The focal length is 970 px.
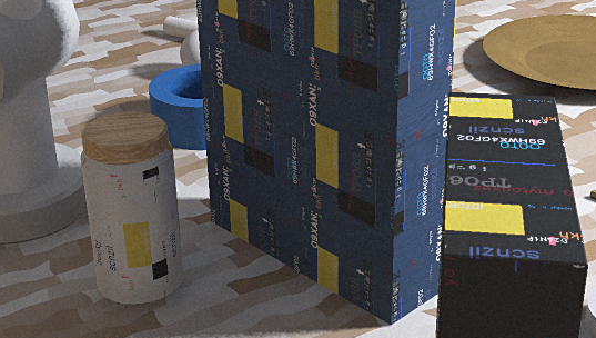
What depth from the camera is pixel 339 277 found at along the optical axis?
0.744 meters

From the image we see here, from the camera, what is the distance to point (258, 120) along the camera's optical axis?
75.1 cm

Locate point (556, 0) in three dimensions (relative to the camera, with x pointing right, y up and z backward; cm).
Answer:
(37.0, 24.0, -136.9)

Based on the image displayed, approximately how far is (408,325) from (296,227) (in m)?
0.117

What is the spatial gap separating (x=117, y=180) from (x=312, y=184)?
0.476ft

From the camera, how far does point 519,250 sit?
1.335 feet

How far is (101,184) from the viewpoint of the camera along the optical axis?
0.693 meters

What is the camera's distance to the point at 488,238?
0.416m

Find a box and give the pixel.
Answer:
[507, 252]

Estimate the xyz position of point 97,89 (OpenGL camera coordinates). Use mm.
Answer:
(-232, 92, -1117)

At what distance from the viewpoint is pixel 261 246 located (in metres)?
0.808

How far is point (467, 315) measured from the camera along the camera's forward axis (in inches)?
16.47

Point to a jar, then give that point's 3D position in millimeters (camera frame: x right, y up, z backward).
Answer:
(132, 207), at (-119, -28, -700)

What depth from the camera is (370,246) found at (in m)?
0.704

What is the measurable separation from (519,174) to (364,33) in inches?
7.90
